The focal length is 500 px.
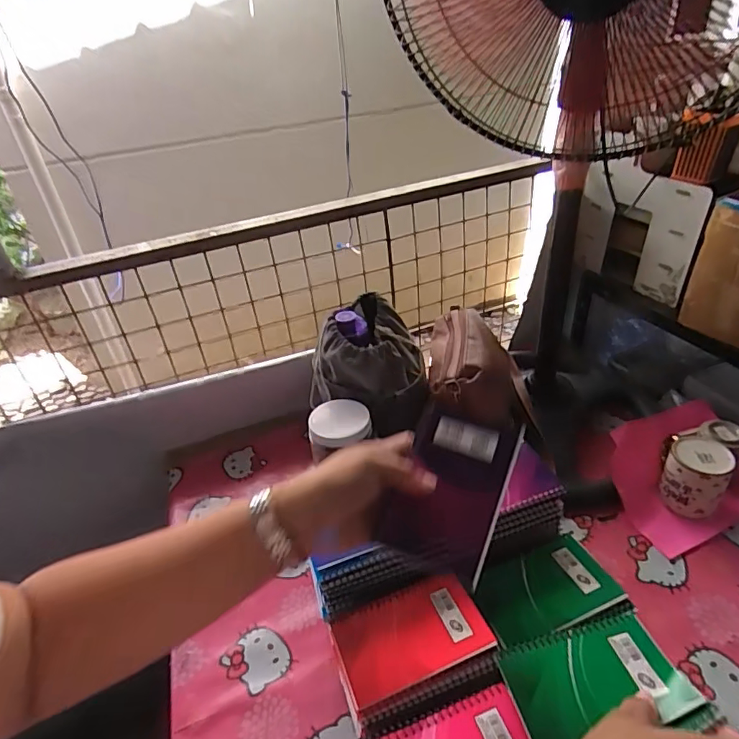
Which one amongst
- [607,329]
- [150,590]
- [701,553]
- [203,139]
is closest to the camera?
[150,590]

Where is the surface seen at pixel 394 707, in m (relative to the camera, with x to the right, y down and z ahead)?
(0.021, 0.281, 0.412)

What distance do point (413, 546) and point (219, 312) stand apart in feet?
2.10

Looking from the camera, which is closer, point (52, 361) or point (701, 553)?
point (701, 553)

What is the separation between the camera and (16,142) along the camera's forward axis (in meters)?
1.73

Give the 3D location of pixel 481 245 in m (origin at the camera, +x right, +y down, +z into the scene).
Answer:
(0.235, -0.261, 1.039)

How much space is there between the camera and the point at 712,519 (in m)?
0.73

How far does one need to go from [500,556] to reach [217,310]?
0.62 meters

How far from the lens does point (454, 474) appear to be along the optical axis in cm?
40.1

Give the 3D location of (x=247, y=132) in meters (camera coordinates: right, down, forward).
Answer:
(-0.529, -1.029, 2.152)

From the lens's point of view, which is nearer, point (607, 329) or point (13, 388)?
point (13, 388)

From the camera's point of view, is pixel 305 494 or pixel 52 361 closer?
pixel 305 494

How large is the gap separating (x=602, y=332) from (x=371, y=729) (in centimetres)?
115.2

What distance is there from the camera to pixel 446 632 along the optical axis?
0.45m

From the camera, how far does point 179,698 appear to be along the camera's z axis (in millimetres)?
606

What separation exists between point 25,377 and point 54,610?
0.61m

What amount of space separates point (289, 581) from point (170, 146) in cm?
197.1

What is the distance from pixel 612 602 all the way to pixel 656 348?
0.83 meters

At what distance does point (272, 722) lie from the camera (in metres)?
0.57

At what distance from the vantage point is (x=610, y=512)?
0.75 meters

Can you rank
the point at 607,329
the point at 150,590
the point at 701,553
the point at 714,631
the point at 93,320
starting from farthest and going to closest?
the point at 607,329, the point at 93,320, the point at 701,553, the point at 714,631, the point at 150,590

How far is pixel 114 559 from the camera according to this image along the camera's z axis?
1.192 ft

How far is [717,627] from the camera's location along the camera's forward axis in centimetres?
60.3
